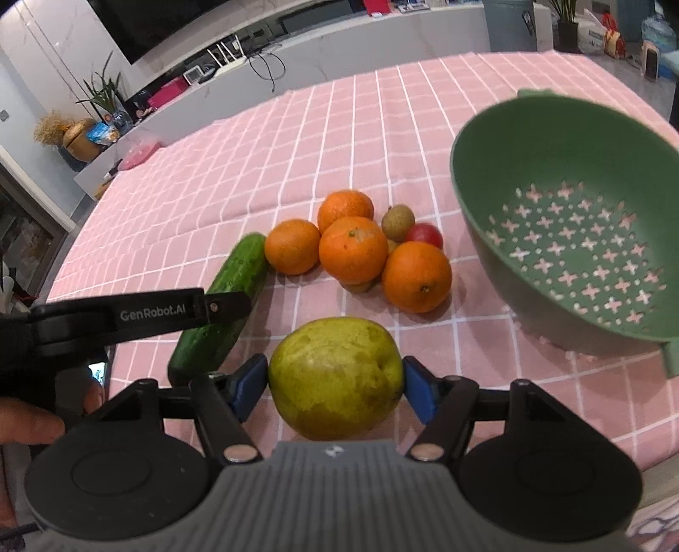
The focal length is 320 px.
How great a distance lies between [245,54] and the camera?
1416 mm

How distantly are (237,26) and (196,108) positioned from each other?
55.8 centimetres

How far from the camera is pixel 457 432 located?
64 millimetres

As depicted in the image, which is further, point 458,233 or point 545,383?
point 458,233

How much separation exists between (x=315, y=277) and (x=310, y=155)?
7.22 inches

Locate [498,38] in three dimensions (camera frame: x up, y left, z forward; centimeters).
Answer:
(117.0, -76.7, 100.2)

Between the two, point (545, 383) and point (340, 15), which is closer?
point (545, 383)

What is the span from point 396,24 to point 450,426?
5.667ft

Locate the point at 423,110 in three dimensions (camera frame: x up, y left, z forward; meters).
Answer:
(0.219, -0.110, 0.342)

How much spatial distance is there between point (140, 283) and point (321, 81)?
5.091 ft

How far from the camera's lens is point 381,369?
11.6cm

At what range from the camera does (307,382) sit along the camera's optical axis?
111mm

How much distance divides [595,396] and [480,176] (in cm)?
17.1

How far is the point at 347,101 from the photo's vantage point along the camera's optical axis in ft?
1.367

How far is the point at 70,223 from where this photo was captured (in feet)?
6.590

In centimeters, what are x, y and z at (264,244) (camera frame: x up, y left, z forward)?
(3.4, 5.8, 25.4)

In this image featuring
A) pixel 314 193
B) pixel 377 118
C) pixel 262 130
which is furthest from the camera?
pixel 262 130

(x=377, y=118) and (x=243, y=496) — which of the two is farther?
(x=377, y=118)

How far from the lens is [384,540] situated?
0.114ft

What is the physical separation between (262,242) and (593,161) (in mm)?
293

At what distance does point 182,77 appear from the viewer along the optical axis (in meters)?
1.539

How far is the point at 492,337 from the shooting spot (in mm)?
182

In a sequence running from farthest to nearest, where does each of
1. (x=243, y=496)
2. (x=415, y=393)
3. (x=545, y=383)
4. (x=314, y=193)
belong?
(x=314, y=193) → (x=545, y=383) → (x=415, y=393) → (x=243, y=496)
